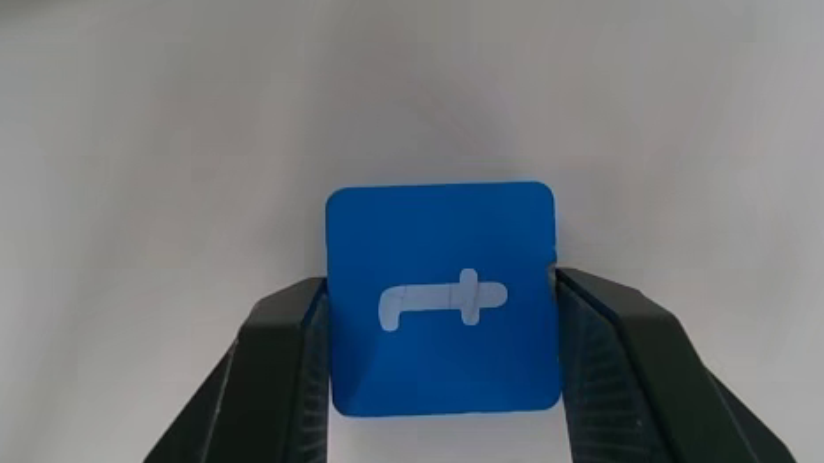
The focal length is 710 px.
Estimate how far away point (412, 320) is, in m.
0.096
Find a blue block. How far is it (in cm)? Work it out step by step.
Location: (439, 267)
Endpoints: (439, 186), (447, 412)
Span in the image = sqrt((447 - 439)**2 + (412 - 186)**2) = 226 px
True span ~ 3.1 cm
Distance from the camera = focal length * true span / span in the image = 710 * 3.1 / 226 = 9.7 cm
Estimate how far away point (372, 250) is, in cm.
9.7
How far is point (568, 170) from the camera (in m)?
0.123
